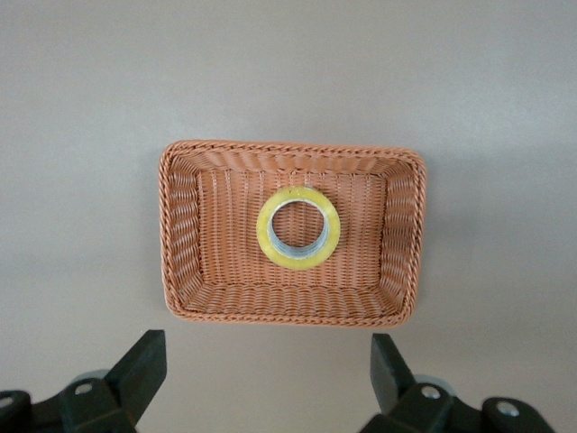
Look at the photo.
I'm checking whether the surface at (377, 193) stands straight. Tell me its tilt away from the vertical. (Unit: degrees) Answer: 88°
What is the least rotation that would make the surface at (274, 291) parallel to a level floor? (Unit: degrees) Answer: 61°
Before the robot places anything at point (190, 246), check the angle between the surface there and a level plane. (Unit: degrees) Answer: 64°
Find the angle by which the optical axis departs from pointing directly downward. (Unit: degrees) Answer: 9°
